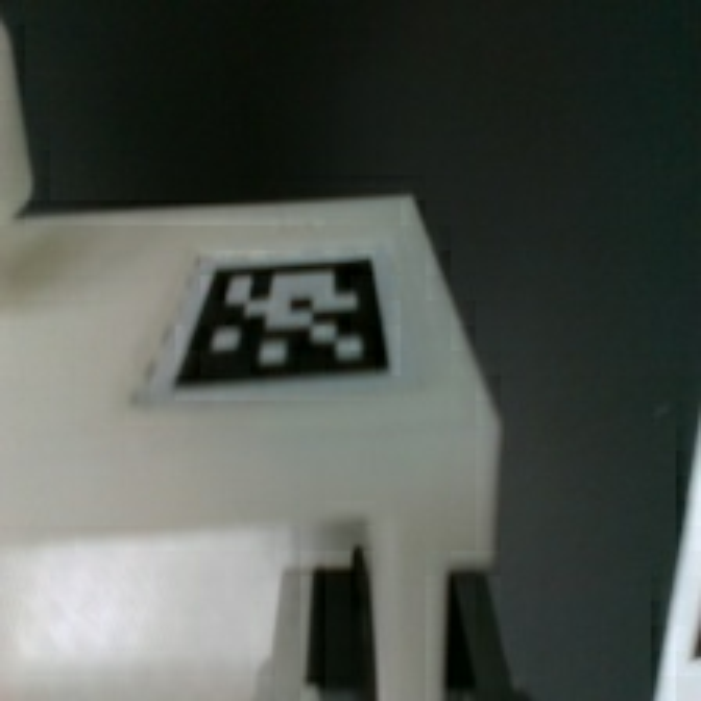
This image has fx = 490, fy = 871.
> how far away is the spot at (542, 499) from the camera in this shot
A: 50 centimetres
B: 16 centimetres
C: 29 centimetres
B
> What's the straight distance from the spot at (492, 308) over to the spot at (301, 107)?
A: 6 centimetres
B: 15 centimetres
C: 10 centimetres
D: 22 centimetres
A
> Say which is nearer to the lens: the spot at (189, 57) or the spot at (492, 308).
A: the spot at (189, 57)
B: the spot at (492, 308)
A
